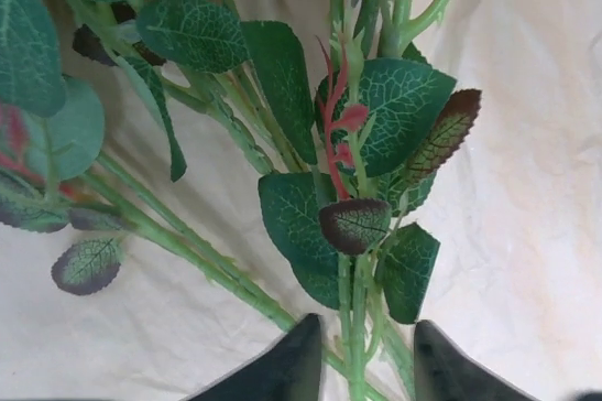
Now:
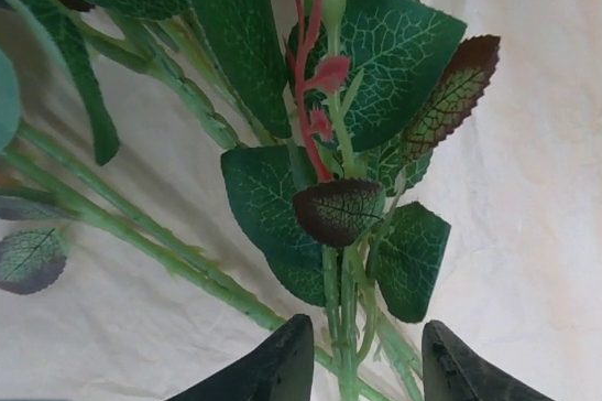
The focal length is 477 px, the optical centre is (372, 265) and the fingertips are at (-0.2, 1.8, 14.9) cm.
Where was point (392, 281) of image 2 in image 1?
[393, 289]
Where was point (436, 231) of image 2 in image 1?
[427, 246]
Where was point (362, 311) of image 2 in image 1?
[370, 317]
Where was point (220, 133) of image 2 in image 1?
[259, 161]
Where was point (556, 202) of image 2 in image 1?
[541, 227]
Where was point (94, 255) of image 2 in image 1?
[141, 264]
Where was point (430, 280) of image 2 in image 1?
[422, 287]
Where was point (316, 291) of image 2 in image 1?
[331, 295]
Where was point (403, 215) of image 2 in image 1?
[404, 233]
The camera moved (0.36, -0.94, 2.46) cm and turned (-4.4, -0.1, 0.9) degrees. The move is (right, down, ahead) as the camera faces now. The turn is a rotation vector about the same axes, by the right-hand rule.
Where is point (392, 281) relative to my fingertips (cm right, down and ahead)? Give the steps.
In image 1: (393, 289)
Lens distortion: small
Corrected for the turn = (393, 289) rotated by (4.4, 0.1, -0.9) degrees = (394, 252)
Parallax in y = 252 − 281 = -29 px
Pixels from centre = 252 − 265 = -13 px
Depth = (focal length × move down − pixels from centre × move ahead) ÷ parallax = (477 × (-0.94) − (-13) × 2.46) ÷ (-29) = (-448.38 − (-31.98)) ÷ (-29) = -416.4 ÷ (-29) = 14.4 cm
Right of the camera = (x − centre x) × depth ÷ focal length = (392 − 372) × 14.4 ÷ 477 = 0.6 cm
Down from the camera = (y − centre y) × depth ÷ focal length = (281 − 265) × 14.4 ÷ 477 = 0.5 cm
From the fingertips = (right, down, depth) − fingertips = (0.6, 0.5, 14.4) − (-0.2, 1.8, 14.9) = (0.8, -1.3, -0.5) cm
Between the fingers? maybe
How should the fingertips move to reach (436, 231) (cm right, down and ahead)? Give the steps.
In image 1: (427, 246)
Lens distortion: small
Corrected for the turn = (427, 246) rotated by (4.4, 0.1, -0.9) degrees = (428, 208)
Parallax in y = 208 − 231 = -23 px
Pixels from centre = 208 − 265 = -57 px
Depth = (focal length × move down − pixels from centre × move ahead) ÷ parallax = (477 × (-0.94) − (-57) × 2.46) ÷ (-23) = (-448.38 − (-140.22)) ÷ (-23) = -308.16 ÷ (-23) = 13.4 cm
Right of the camera = (x − centre x) × depth ÷ focal length = (436 − 372) × 13.4 ÷ 477 = 1.8 cm
Down from the camera = (y − centre y) × depth ÷ focal length = (231 − 265) × 13.4 ÷ 477 = -1.0 cm
From the fingertips = (right, down, depth) − fingertips = (1.8, -1.0, 13.4) − (-0.2, 1.8, 14.9) = (2.0, -2.8, -1.5) cm
Between the fingers? no
